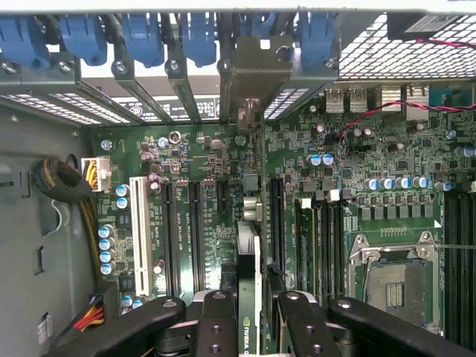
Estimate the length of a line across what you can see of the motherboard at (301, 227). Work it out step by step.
Real span ≈ 27.3 cm
Endpoints: (103, 242), (450, 216)
Span in pixels = √((450 - 103)² + (242 - 216)²) = 348 px
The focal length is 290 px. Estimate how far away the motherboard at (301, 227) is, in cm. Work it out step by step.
Distance = focal length × real span / span in pixels = 290 × 27.3 / 348 = 22.8 cm
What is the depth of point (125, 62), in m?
0.110
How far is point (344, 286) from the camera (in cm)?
23.3
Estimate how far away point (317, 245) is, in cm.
23.0
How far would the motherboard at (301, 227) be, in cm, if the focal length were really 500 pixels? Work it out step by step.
Distance = focal length × real span / span in pixels = 500 × 27.3 / 348 = 39.2 cm
